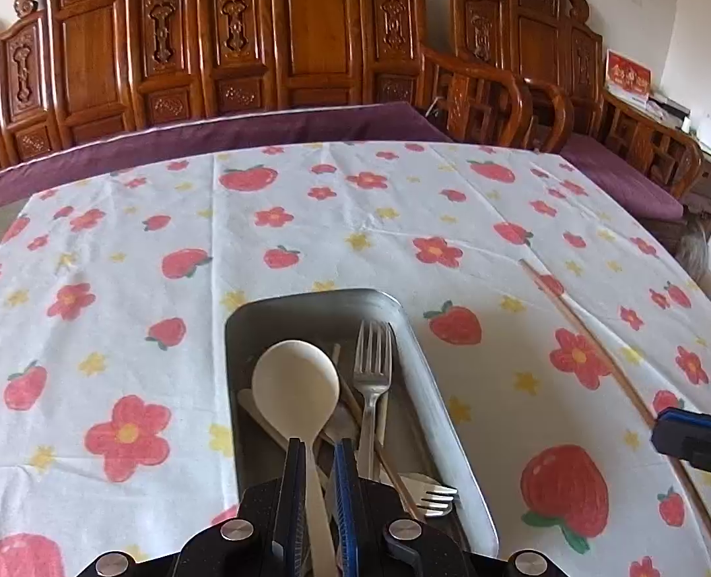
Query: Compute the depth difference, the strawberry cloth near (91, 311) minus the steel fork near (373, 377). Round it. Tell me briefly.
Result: Around 2 in deeper.
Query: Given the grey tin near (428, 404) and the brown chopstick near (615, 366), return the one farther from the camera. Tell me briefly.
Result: Probably the brown chopstick.
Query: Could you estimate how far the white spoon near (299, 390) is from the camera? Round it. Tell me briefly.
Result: Roughly 10 in.
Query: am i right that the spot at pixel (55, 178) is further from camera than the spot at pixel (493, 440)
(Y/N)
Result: Y
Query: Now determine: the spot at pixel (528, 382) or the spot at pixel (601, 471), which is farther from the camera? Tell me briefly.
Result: Probably the spot at pixel (528, 382).
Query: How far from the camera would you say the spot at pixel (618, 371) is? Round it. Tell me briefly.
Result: Approximately 13 in.
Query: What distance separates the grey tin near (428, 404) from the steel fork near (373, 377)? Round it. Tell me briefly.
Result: Just about 2 in.
